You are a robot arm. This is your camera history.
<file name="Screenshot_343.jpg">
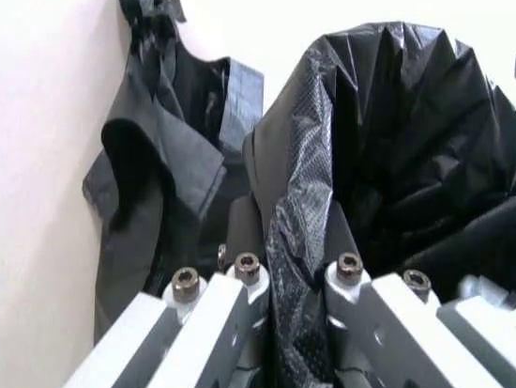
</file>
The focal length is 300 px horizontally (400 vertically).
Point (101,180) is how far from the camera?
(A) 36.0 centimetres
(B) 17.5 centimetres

(A) 36.0 centimetres

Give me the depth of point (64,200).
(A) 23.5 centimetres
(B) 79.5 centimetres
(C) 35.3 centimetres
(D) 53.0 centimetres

(C) 35.3 centimetres

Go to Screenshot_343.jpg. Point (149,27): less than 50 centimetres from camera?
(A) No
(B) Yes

(B) Yes

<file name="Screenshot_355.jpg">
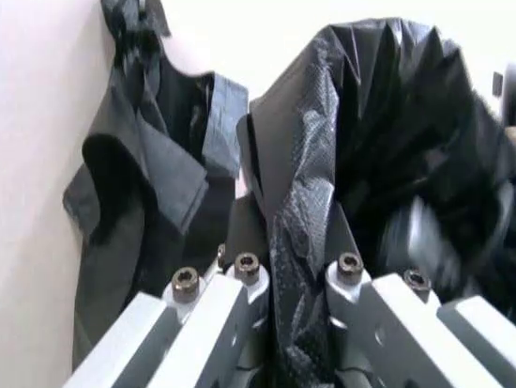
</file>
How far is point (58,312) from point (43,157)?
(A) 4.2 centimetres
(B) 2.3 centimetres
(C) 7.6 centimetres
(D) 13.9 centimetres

(D) 13.9 centimetres

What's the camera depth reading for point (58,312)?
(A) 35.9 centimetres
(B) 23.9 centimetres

(A) 35.9 centimetres

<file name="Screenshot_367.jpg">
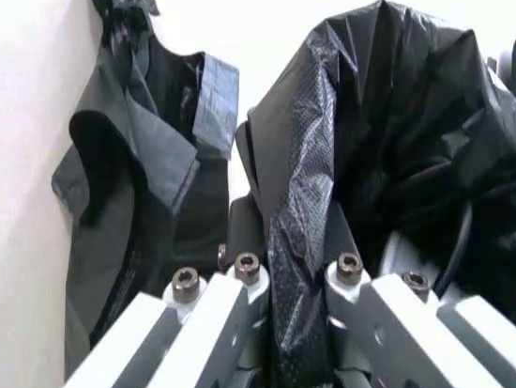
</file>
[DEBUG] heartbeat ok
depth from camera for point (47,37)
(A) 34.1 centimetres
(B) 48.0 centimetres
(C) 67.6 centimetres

(A) 34.1 centimetres

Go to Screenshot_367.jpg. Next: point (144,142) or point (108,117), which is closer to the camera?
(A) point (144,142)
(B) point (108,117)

(B) point (108,117)

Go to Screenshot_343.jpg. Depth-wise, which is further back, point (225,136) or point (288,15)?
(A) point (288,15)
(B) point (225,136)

(A) point (288,15)

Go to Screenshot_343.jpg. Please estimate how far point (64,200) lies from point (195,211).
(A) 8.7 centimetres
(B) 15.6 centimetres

(B) 15.6 centimetres

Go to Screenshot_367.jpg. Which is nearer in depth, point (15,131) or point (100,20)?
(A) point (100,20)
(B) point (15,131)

(B) point (15,131)

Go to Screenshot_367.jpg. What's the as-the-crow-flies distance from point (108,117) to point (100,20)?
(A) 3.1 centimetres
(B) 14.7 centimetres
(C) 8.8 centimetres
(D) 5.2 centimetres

(B) 14.7 centimetres

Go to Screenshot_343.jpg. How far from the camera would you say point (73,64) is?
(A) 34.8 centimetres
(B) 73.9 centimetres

(A) 34.8 centimetres

